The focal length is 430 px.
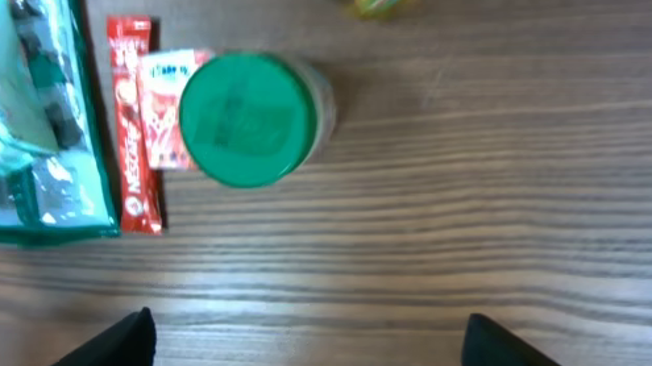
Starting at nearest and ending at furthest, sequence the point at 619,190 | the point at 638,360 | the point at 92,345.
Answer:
the point at 92,345 → the point at 619,190 → the point at 638,360

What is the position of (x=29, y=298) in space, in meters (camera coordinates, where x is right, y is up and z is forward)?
(-0.263, -0.102, 0.366)

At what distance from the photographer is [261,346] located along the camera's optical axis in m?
0.330

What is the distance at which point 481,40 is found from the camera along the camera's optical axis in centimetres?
25.0

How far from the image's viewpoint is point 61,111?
302mm

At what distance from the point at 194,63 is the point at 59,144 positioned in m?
0.135

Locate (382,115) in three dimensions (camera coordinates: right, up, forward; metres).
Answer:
(0.035, 0.043, 0.271)

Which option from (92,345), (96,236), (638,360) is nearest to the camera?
(92,345)

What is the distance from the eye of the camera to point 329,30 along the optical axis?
0.264 meters

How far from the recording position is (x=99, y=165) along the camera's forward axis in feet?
1.015

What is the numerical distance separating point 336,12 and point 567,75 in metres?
0.138

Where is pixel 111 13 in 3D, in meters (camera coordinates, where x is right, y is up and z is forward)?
(-0.150, 0.118, 0.288)

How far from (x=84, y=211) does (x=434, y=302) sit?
0.266 m

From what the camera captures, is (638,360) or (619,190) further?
(638,360)

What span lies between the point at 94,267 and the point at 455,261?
0.928 ft

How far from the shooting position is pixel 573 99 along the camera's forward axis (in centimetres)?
24.8

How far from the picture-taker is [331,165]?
0.933 feet

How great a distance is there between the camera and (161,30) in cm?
28.5

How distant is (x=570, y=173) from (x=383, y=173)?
11.0cm

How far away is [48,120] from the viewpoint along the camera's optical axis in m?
0.304

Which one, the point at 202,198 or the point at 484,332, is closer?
the point at 484,332

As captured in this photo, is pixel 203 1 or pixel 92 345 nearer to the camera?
pixel 92 345

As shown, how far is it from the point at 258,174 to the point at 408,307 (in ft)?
0.515
